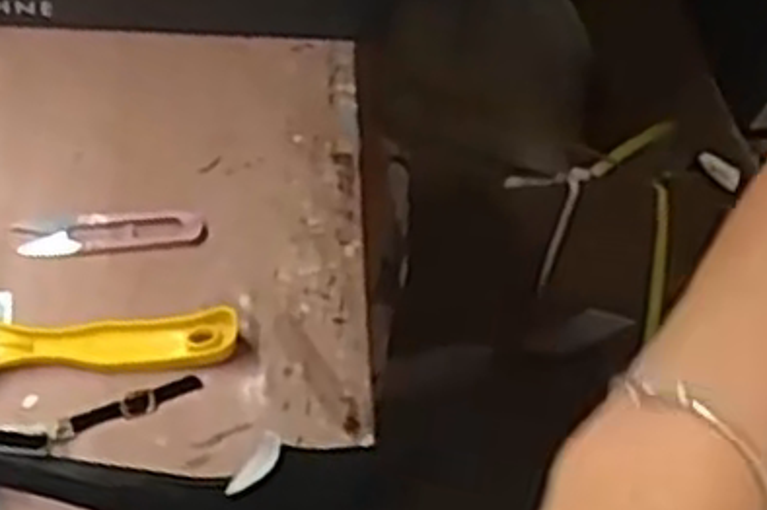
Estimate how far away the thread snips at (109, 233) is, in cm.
68.3
